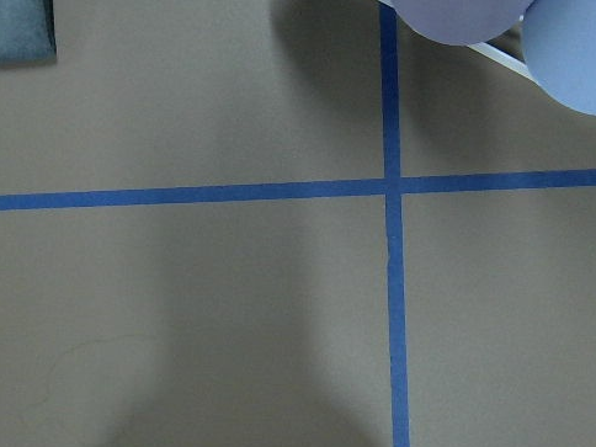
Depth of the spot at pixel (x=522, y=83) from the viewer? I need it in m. Close to 0.341m.
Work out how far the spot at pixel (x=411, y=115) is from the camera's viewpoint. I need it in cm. It's 34.9cm away.
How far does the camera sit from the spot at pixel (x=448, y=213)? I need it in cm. 34.6cm from the camera.
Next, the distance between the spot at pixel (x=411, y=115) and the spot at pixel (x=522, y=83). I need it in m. About 0.067m.
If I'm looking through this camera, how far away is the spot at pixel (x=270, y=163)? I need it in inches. Roughly 14.1in.
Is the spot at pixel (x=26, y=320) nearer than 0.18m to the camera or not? No.
